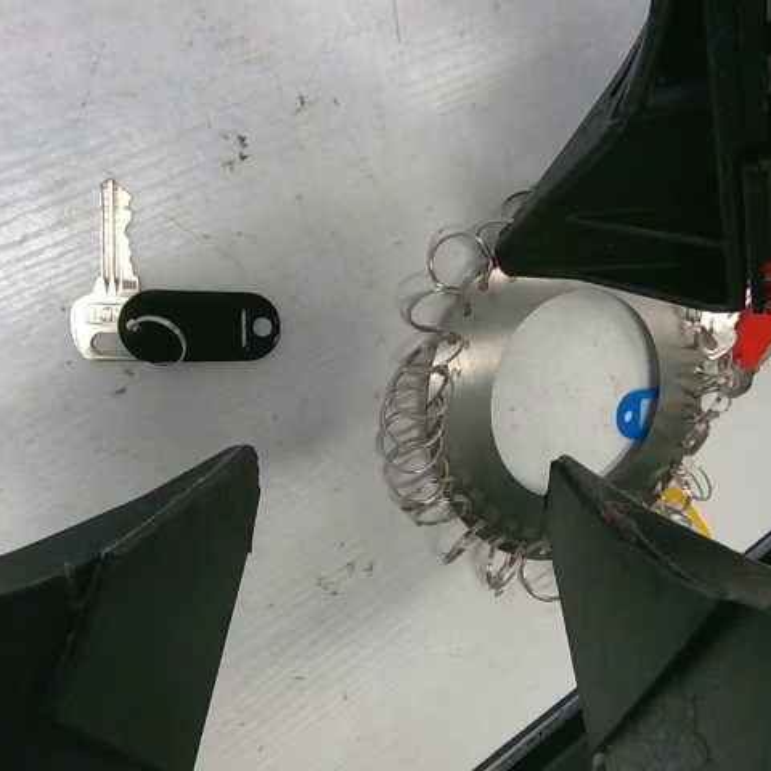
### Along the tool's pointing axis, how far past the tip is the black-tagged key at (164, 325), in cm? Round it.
5 cm

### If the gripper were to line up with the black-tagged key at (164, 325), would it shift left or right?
Left

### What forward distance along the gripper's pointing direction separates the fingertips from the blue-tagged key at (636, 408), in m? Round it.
0.09 m

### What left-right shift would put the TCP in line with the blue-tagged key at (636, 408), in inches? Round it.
4 in right

